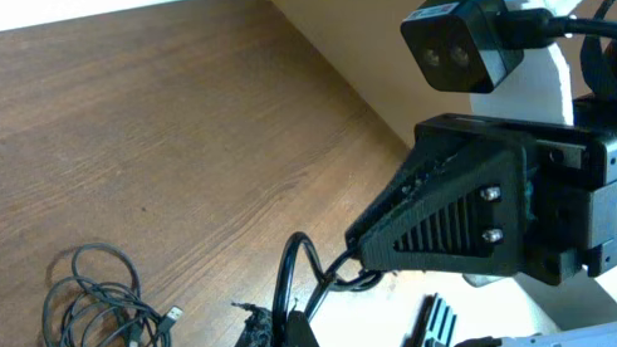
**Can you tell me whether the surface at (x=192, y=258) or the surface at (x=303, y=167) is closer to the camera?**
the surface at (x=192, y=258)

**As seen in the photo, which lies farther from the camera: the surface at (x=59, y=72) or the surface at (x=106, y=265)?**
the surface at (x=59, y=72)

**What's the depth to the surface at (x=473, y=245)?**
19 cm

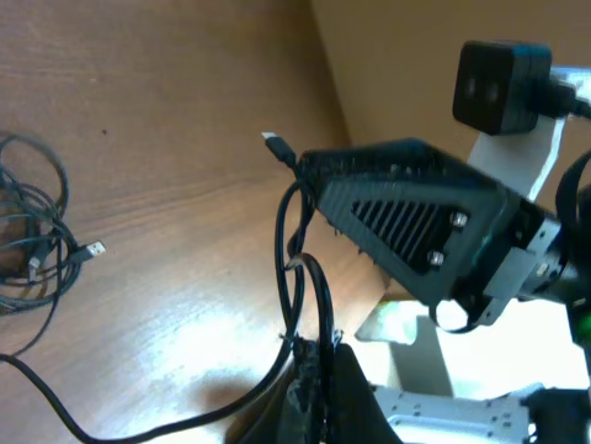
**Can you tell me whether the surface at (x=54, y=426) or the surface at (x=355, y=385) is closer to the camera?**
the surface at (x=355, y=385)

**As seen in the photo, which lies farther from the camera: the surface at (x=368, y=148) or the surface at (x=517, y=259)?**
the surface at (x=368, y=148)

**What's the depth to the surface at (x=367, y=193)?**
17 cm

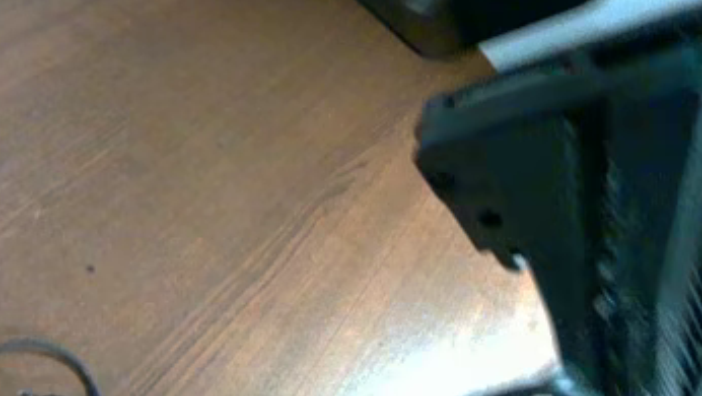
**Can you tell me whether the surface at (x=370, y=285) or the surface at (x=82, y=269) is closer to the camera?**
the surface at (x=82, y=269)

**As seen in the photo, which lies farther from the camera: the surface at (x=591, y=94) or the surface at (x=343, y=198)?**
the surface at (x=343, y=198)

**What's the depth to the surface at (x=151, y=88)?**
64 cm

